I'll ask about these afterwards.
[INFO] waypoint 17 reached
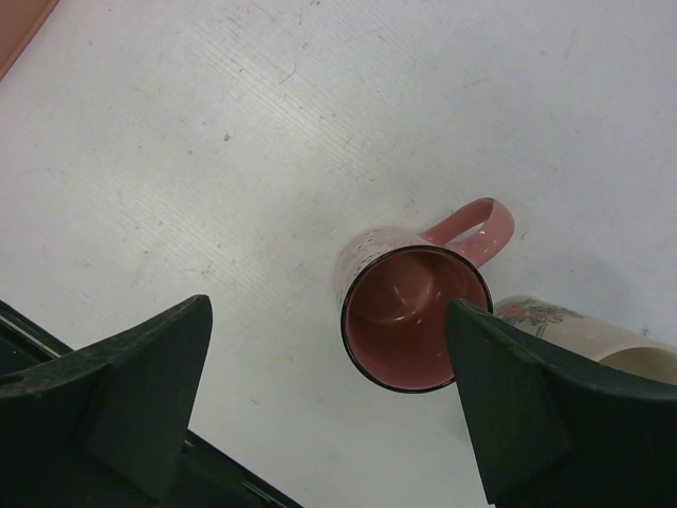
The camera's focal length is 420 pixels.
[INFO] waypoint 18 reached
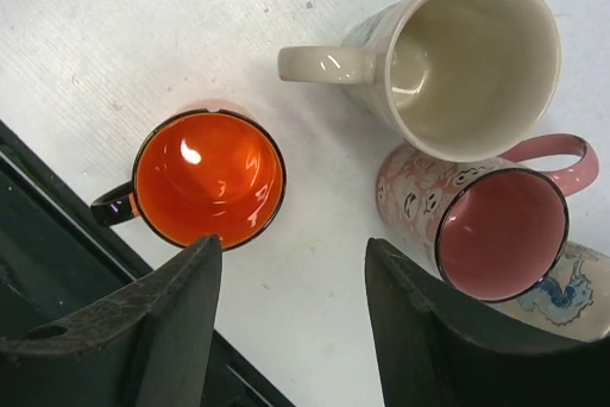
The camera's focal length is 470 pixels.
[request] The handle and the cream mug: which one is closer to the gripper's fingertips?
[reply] handle
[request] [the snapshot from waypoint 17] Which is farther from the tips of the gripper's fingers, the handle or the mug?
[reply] mug
